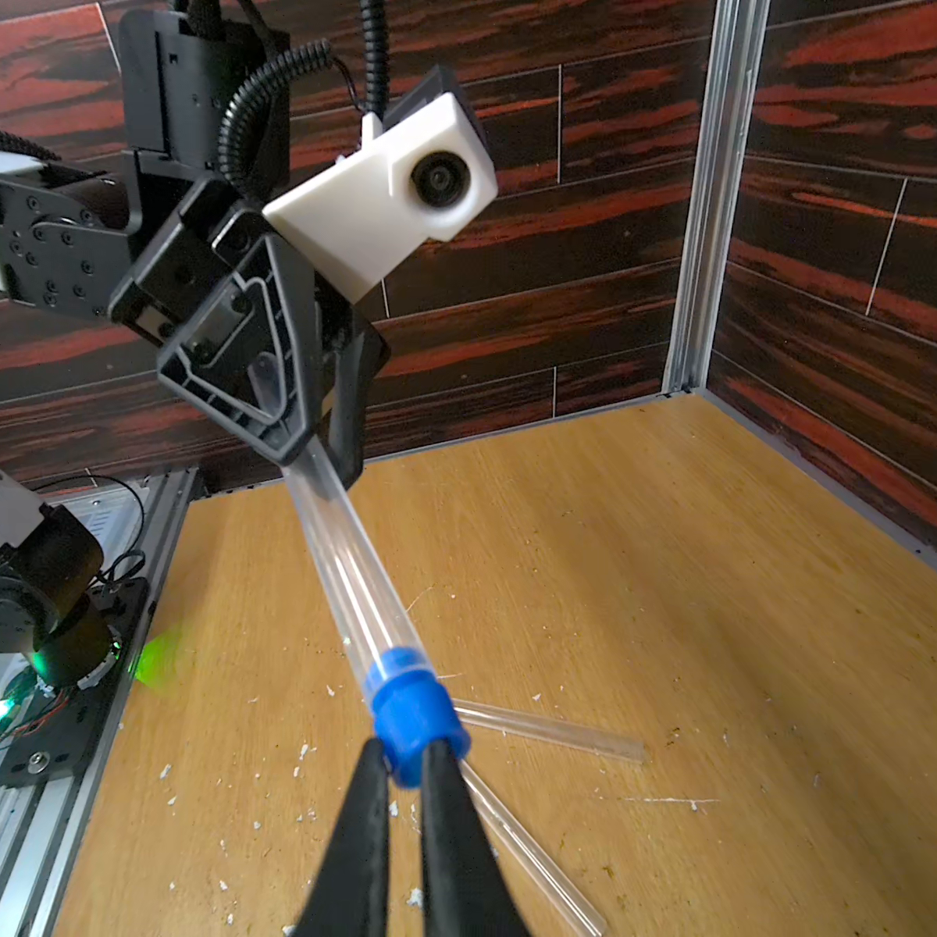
Q1. What planar nudge makes the fingers point straight at the blue stopper? Answer in cm.
A1. 0.3 right, 0.9 up

